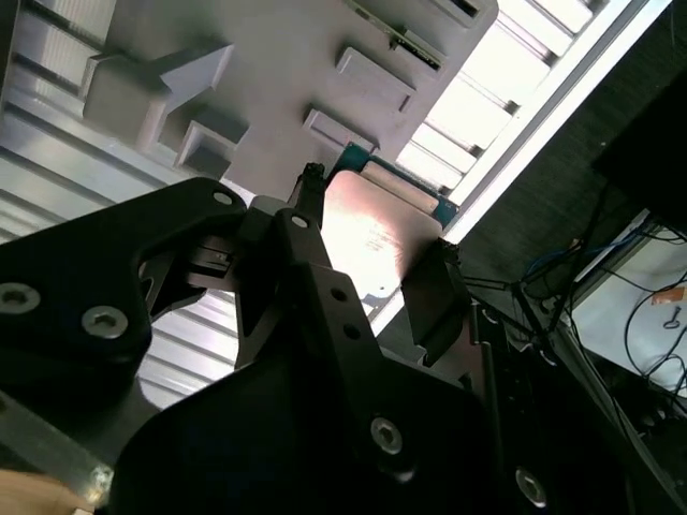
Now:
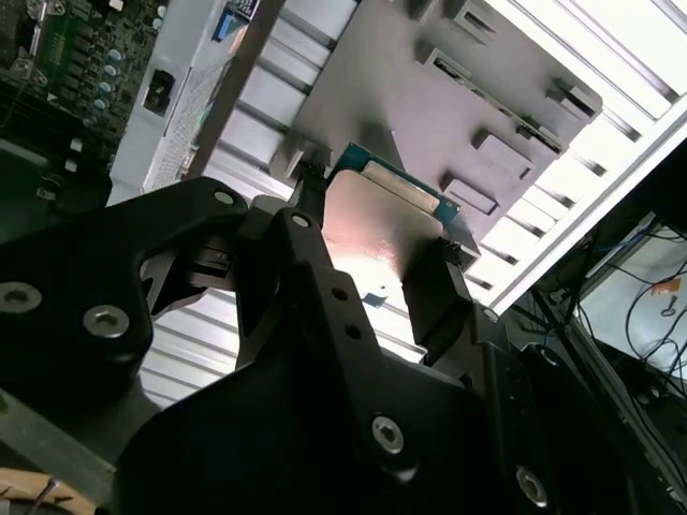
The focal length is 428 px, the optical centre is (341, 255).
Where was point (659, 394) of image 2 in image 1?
[666, 415]
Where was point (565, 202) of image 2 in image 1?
[474, 151]
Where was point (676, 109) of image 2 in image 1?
[602, 19]
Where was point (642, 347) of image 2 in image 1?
[644, 362]
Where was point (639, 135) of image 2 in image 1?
[556, 58]
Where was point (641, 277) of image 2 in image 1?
[639, 284]
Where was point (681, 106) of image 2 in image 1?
[608, 14]
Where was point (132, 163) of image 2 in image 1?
out of view
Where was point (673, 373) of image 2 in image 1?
[679, 393]
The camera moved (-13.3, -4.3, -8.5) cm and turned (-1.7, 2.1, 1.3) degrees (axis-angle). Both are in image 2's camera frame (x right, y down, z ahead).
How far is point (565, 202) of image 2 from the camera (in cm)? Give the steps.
Match in image 1: (474, 151)
Lens distortion: small
Corrected for the turn = (474, 151) rotated by (1.7, -2.1, -1.3) degrees = (455, 136)
Parallax in x = 455 - 565 = -110 px
Pixels from centre = 455 - 341 = 114 px
Depth = (focal length * move right - pixels from centre * move ahead) / parallax = (428 * (-13.3) - 114 * (-8.5)) / (-110) = (-5692.4 - (-969)) / (-110) = -4723.4 / (-110) = 42.9 cm
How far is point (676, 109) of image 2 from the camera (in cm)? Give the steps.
Match in image 1: (602, 19)
Lens distortion: small
Corrected for the turn = (602, 19) rotated by (1.7, -2.1, -1.3) degrees = (580, 2)
Parallax in y = 2 - 109 = -107 px
Pixels from centre = 2 - 255 = -253 px
Depth = (focal length * move down - pixels from centre * move ahead) / parallax = (428 * (-4.3) - (-253) * (-8.5)) / (-107) = (-1840.4 - 2150.5) / (-107) = -3990.9 / (-107) = 37.3 cm
